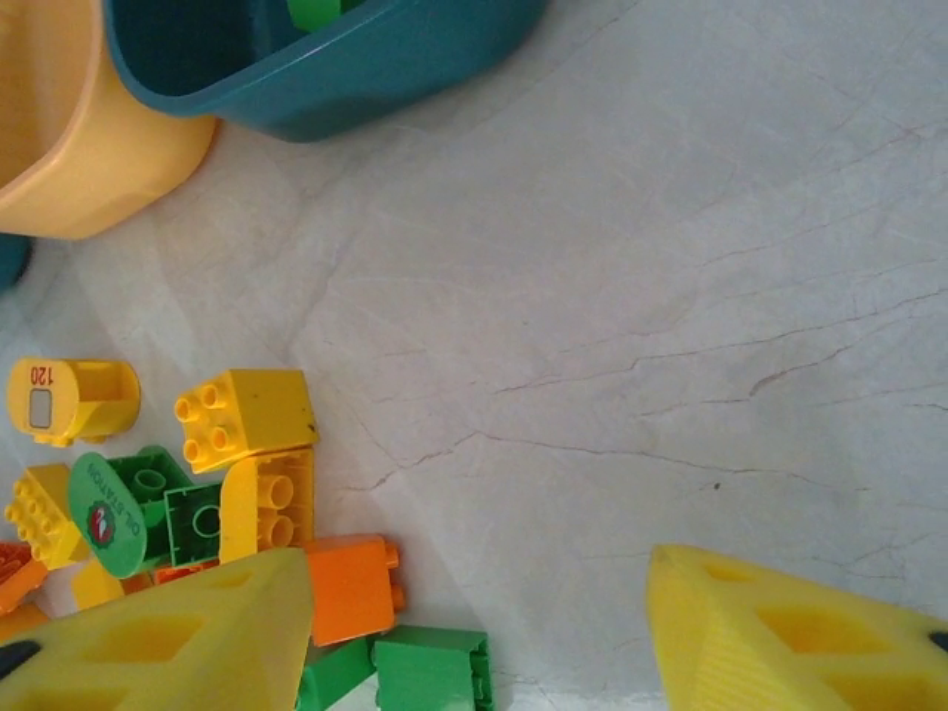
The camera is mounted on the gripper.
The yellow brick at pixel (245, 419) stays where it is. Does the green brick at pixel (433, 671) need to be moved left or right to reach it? Left
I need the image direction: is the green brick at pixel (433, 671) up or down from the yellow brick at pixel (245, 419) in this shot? Down
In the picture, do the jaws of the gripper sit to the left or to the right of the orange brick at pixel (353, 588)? Right
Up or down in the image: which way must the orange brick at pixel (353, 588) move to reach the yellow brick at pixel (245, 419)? Up
